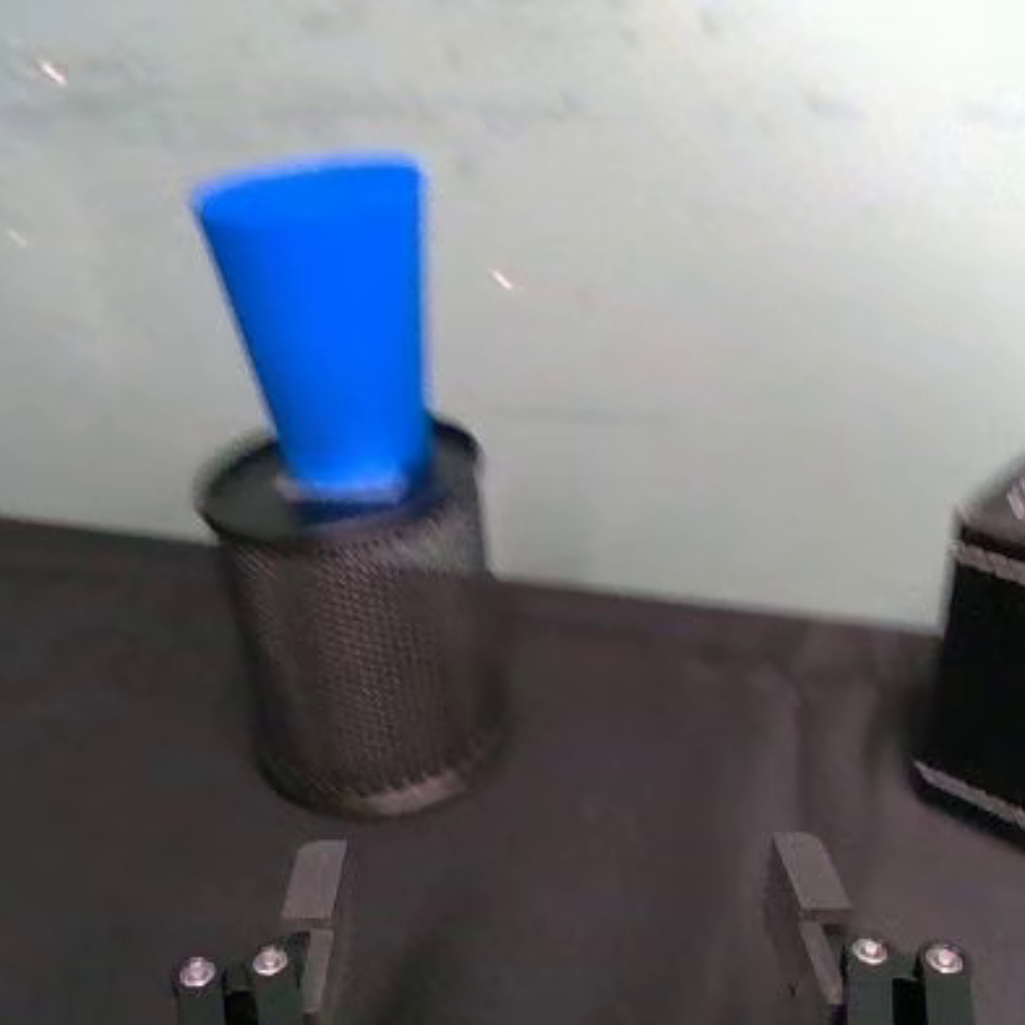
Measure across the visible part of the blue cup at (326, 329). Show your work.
Actual span ≈ 4.9 cm
Edges: (240, 332), (422, 326)
Span in the image = √((422 - 240)² + (332 - 326)²) = 182 px
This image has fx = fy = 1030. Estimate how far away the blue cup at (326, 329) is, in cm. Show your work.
Depth = focal length · actual span / span in the image = 1030 · 4.9 / 182 = 27.7 cm
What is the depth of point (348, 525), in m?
0.272
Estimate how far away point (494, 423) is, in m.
0.702
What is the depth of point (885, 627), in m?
0.361
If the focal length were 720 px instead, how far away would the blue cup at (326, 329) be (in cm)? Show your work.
Depth = focal length · actual span / span in the image = 720 · 4.9 / 182 = 19.4 cm
